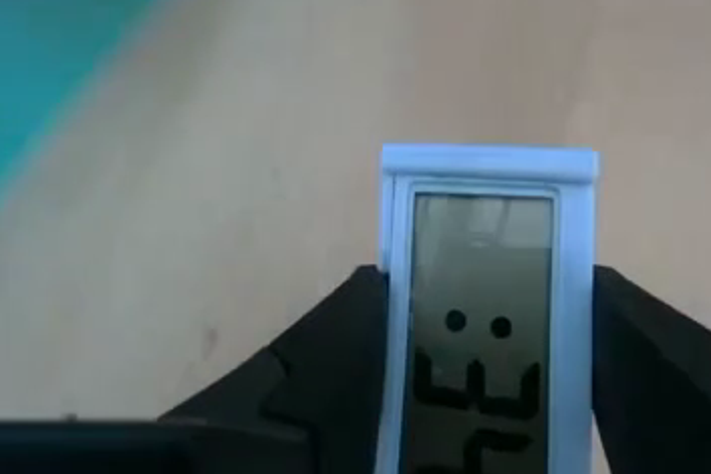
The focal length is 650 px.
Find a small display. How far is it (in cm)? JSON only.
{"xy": [476, 414], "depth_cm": 9.2}
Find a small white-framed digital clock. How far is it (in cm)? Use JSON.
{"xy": [484, 204], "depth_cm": 9.9}
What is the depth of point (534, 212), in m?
0.10
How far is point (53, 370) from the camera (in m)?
0.14
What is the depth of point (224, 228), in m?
0.15
